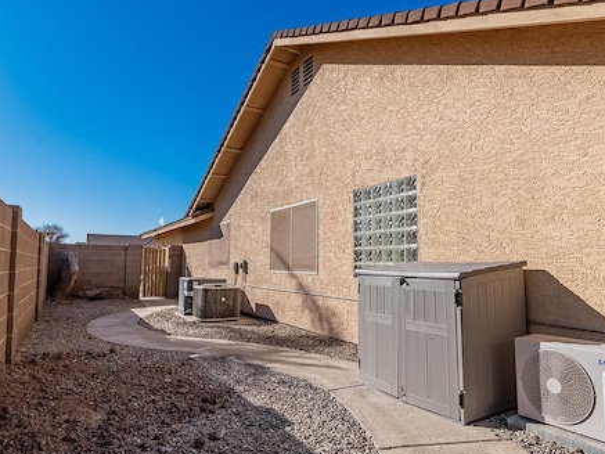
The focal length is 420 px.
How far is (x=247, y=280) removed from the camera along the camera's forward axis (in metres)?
11.7

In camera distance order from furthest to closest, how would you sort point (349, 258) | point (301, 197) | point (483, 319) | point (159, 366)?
point (301, 197) > point (349, 258) > point (159, 366) > point (483, 319)

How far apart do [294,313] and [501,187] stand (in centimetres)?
576

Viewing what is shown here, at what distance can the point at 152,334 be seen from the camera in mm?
8804

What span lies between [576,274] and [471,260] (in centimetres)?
126

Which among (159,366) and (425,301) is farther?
(159,366)

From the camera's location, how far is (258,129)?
11.6m

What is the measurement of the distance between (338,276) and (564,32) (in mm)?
5050

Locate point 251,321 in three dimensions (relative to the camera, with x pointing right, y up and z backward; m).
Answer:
(-1.25, -2.38, -10.53)

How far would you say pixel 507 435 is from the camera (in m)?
3.38

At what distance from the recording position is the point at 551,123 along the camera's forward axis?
14.0 ft

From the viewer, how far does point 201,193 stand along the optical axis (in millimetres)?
14098

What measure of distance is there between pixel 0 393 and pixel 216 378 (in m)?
2.18

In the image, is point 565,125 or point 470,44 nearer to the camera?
point 565,125

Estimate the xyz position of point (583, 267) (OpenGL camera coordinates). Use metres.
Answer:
(2.74, -0.40, -3.88)

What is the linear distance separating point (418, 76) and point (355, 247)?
295 centimetres

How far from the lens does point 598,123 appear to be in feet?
12.7

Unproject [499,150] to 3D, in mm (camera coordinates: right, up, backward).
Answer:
(2316, 901, -4786)

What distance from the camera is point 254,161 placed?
11.6 meters

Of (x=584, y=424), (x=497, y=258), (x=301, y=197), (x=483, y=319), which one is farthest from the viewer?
(x=301, y=197)

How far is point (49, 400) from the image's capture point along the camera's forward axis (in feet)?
14.1

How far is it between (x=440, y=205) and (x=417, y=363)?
235cm

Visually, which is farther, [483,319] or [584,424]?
[483,319]
